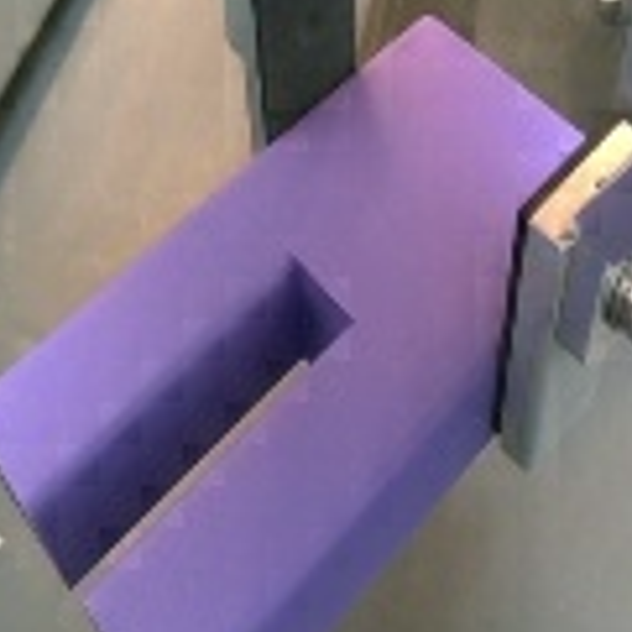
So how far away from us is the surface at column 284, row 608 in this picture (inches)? It's about 4.7 inches away.
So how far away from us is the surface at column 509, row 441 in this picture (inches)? It's about 5.8 inches away.
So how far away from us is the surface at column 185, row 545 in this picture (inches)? It's about 4.9 inches away.
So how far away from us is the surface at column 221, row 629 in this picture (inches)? It's about 4.6 inches away.
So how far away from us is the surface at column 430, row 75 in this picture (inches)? It's about 6.7 inches away.
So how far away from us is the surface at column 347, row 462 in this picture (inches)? It's about 5.1 inches away.
